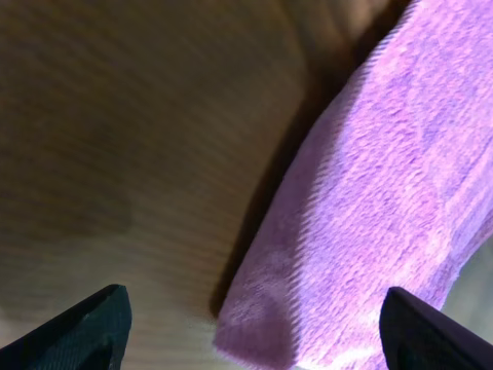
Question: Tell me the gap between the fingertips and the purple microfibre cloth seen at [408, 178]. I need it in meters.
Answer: 0.144

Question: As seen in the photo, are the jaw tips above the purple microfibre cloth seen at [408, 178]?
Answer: no

